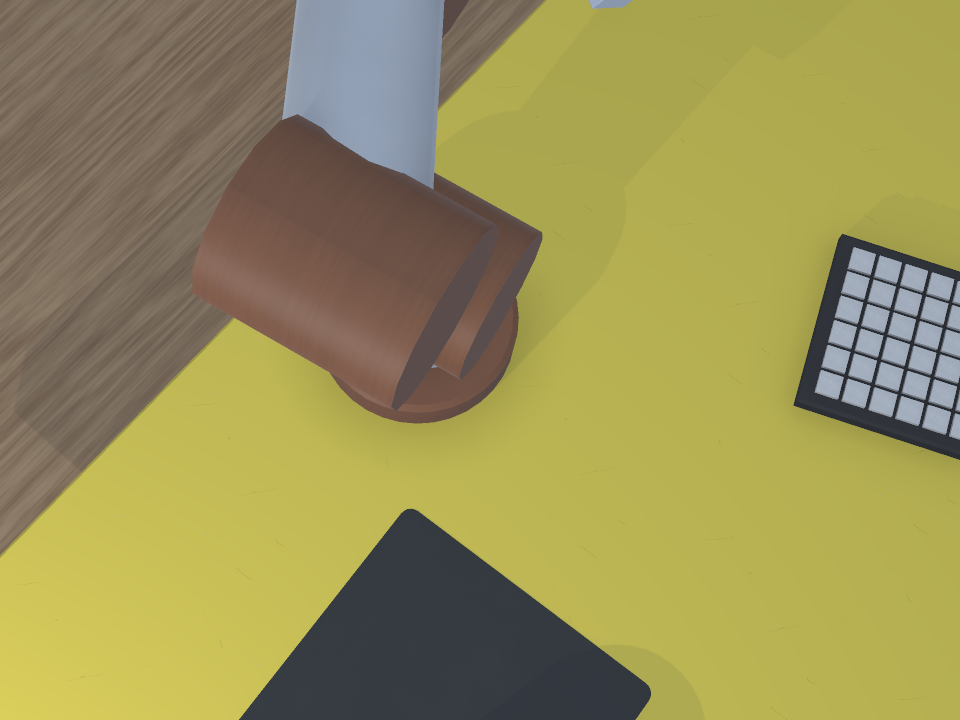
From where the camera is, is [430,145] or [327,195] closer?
[327,195]

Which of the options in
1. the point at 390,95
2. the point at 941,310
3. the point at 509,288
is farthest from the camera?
the point at 941,310

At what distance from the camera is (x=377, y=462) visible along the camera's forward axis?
106.0 cm

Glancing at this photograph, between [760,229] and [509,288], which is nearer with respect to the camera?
[509,288]

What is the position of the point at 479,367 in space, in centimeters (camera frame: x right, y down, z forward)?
(0.0, 0.5, 104.8)

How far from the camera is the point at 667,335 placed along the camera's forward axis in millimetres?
1100

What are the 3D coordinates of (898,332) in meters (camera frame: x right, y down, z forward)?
(0.288, -0.019, 1.093)

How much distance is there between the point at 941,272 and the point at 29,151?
1.225 metres

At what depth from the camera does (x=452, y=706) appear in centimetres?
101.5

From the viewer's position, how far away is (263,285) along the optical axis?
2.399ft

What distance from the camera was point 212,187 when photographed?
194.8 cm

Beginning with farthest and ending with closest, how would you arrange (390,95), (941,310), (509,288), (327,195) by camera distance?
(941,310) > (509,288) > (390,95) > (327,195)

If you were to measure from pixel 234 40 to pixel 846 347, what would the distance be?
114.9 centimetres

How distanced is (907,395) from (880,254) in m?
0.103

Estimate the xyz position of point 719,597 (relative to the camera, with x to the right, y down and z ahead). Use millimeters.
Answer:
(158, 156, 1047)

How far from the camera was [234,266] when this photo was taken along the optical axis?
2.402 feet

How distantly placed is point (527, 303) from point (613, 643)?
240mm

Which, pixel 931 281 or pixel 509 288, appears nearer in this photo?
pixel 509 288

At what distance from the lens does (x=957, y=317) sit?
1.099m

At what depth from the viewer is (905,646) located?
3.428ft

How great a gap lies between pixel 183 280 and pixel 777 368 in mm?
992

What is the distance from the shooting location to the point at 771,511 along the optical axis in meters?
1.067

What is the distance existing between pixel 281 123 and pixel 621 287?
1.362 feet
